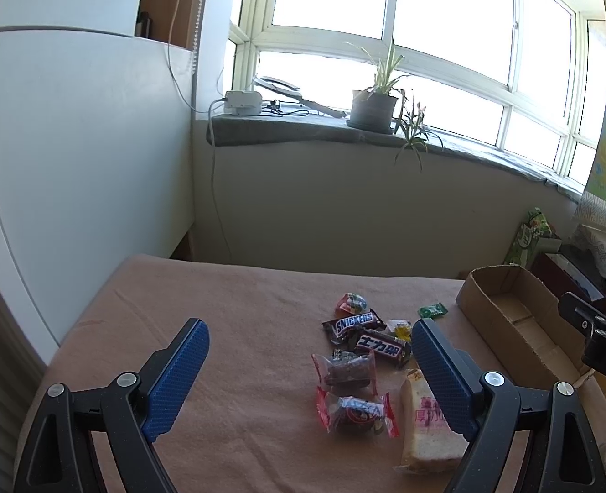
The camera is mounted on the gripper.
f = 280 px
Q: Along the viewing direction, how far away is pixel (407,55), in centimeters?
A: 116.9 cm
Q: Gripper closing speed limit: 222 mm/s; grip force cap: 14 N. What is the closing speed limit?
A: 222 mm/s
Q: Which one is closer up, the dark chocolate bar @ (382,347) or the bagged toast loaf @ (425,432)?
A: The bagged toast loaf
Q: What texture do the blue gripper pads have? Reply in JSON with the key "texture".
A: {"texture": "ridged"}
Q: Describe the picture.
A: Two gripper fingers with blue pads reach over a pinkish cloth-covered surface holding wrapped snacks, a bagged loaf and an open cardboard box, with a potted plant on a windowsill behind.
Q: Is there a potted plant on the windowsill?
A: Yes, a potted plant sits on the windowsill.
